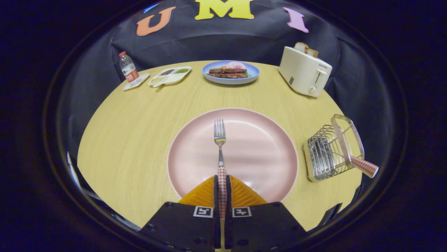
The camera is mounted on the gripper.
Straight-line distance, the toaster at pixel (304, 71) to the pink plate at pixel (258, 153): 30.4 centimetres.
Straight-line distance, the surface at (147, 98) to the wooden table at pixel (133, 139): 16.9 centimetres.
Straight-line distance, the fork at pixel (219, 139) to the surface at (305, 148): 16.7 centimetres.
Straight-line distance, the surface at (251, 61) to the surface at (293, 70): 40.0 centimetres.
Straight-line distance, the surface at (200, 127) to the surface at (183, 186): 11.6 centimetres.
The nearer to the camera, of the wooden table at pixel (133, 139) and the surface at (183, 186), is the surface at (183, 186).
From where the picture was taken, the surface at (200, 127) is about 19.4 centimetres away.
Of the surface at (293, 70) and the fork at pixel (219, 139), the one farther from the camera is the surface at (293, 70).
